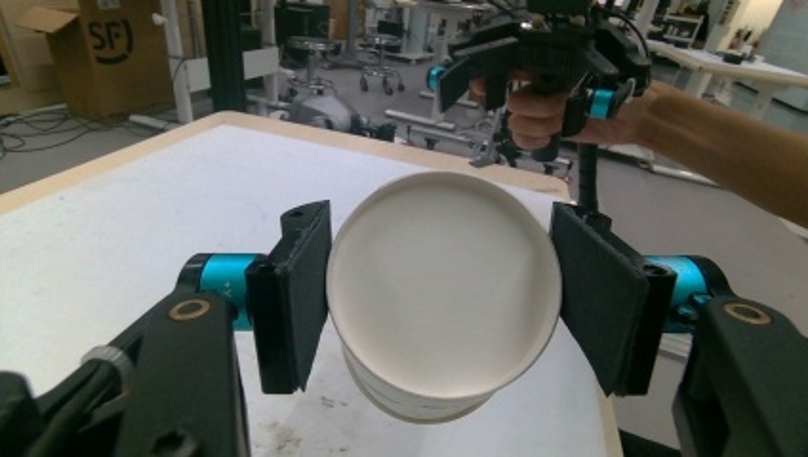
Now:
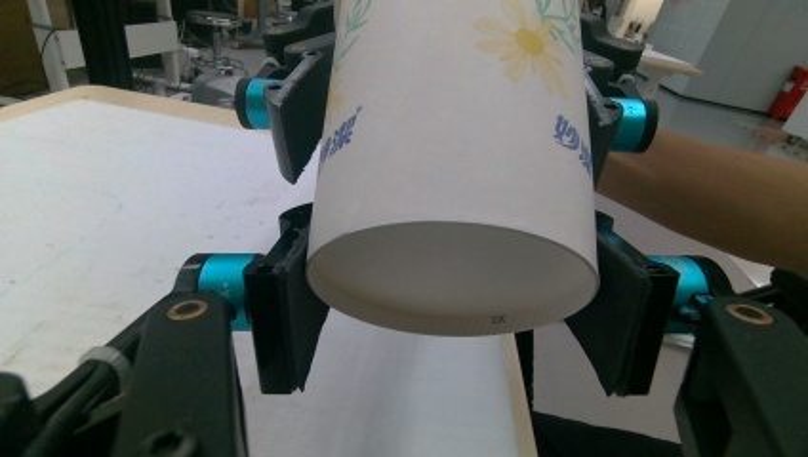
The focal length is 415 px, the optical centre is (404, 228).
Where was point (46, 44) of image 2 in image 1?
[177, 72]
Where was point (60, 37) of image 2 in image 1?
[188, 65]
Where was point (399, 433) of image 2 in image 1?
[497, 419]
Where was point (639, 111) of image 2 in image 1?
moved
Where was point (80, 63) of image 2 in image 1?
[204, 87]
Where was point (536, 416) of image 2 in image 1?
[617, 432]
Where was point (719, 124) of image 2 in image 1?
out of view
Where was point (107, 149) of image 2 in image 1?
[247, 167]
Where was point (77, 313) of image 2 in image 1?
hidden
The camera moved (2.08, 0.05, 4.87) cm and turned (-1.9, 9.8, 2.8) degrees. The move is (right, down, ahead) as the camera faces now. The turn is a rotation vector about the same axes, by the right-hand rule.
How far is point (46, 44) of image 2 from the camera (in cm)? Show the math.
Match in image 1: (177, 72)
Lens distortion: small
With the camera's turn undone = (177, 72) rotated by (1.9, -9.8, -2.8) degrees = (61, 50)
Disparity in x = 61 − 46 = 15 px
Pixels from centre = 61 − 404 = -343 px
Depth = (focal length × move right − pixels from centre × move ahead) ÷ disparity = (415 × 2.08 − (-343) × 4.87) ÷ 15 = (863.2 − (-1670.41)) ÷ 15 = 2533.61 ÷ 15 = 168.9 cm
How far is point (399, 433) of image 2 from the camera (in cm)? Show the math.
Match in image 1: (497, 419)
Lens distortion: small
With the camera's turn undone = (497, 419) rotated by (1.9, -9.8, -2.8) degrees = (432, 395)
Disparity in y = 395 − 433 = -38 px
Pixels from centre = 395 − 228 = 167 px
Depth = (focal length × move down − pixels from centre × move ahead) ÷ disparity = (415 × 0.05 − 167 × 4.87) ÷ (-38) = (20.75 − 813.29) ÷ (-38) = -792.54 ÷ (-38) = 20.9 cm
